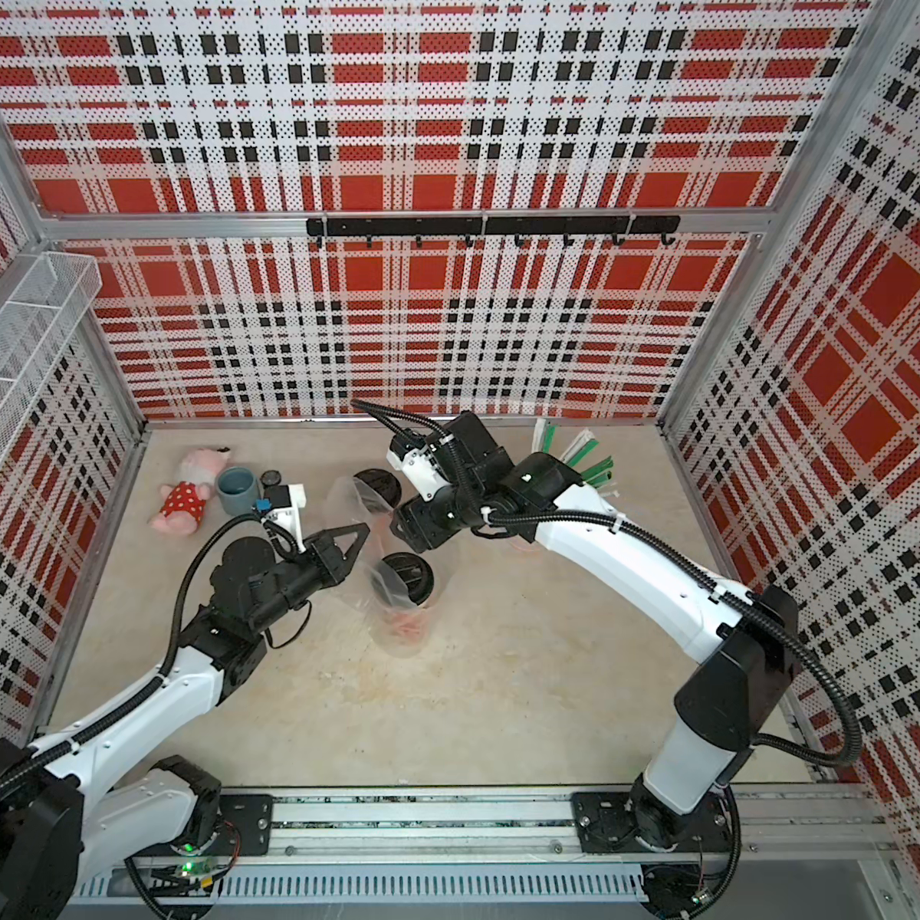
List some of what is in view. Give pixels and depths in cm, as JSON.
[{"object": "pink plush pig toy", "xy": [182, 510], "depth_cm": 100.9}, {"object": "teal ceramic cup", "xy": [234, 482], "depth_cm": 105.7}]
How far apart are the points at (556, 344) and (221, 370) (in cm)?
69.7
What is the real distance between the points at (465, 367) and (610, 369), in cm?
30.7
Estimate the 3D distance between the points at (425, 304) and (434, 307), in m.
0.019
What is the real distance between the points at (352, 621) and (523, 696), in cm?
29.3
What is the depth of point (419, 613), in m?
0.776
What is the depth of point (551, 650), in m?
0.905
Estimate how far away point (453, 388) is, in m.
1.246
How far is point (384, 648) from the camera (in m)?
0.904
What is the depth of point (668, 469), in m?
1.150
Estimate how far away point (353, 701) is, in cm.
85.7
